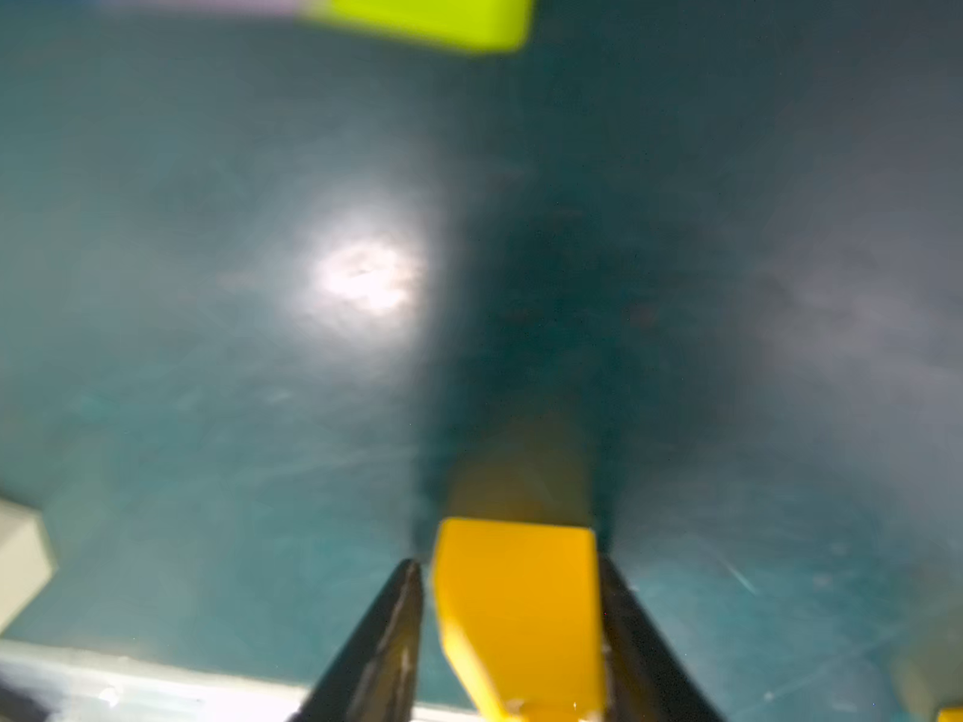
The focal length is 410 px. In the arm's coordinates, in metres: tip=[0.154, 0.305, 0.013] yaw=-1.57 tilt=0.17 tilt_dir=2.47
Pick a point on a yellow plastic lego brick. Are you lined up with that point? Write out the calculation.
Yellow plastic lego brick: at (515, 575)
Spot straight below the gripper: (499, 564)
Offset right in the image ≈ 0.004 m
Offset up in the image ≈ 0.018 m (measured parallel to the ground, though from here the point appears below the landing spot)
Image right, in the arm's axes = (cos(yaw), sin(yaw)) = (cos(-1.57), sin(-1.57)) = (0.001, -1.000)
Image up, in the arm's axes = (-sin(yaw), cos(yaw)) = (1.000, 0.001)
Move = offset right × image right + offset up × image up = 0.004 × (0.001, -1.000) + 0.018 × (1.000, 0.001) = (0.018, -0.004) m
New position = tip + move = (0.154, 0.305) + (0.018, -0.004) = (0.172, 0.301) m
Length of the move = √(0.018² + (-0.004)²) = 0.018 m
Lined up (within 0.02 m)? 0.018 < 0.02, so yes
